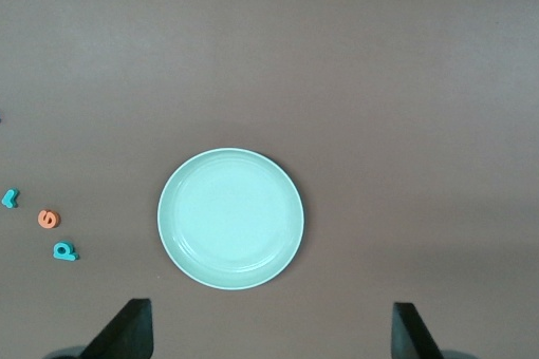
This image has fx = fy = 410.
Is the round pale green plate small enough across to fit a 15 inches opening?
Yes
